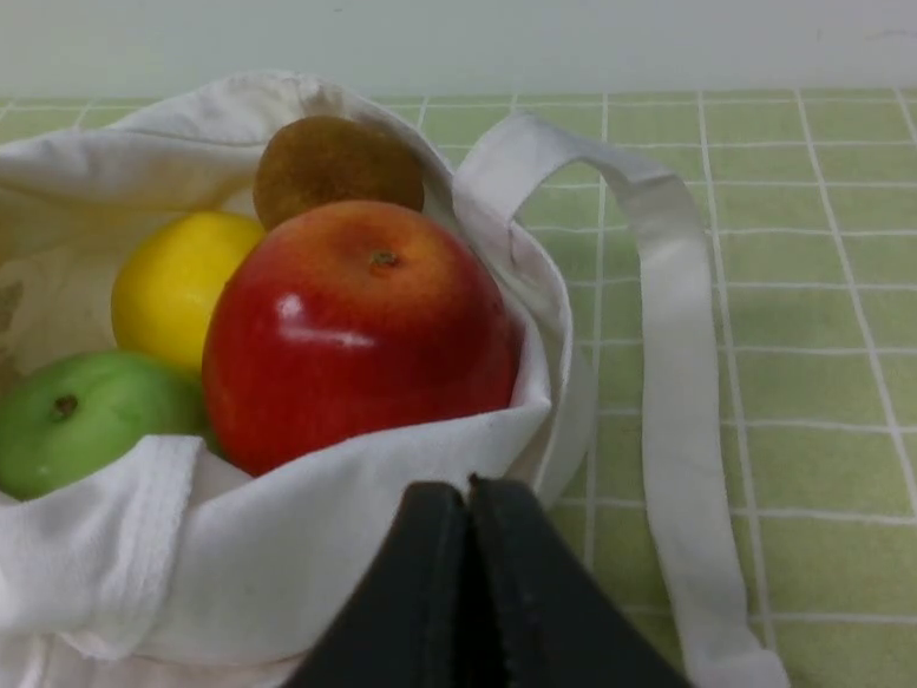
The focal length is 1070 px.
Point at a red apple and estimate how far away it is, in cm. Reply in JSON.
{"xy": [359, 329], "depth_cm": 23.9}
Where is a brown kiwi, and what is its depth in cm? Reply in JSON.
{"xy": [338, 165], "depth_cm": 30.4}
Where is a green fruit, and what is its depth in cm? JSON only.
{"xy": [79, 417], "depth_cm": 26.9}
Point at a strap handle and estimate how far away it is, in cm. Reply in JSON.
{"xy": [675, 359], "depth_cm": 35.7}
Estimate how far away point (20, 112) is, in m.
0.65
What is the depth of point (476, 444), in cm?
22.9
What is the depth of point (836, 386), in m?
0.37
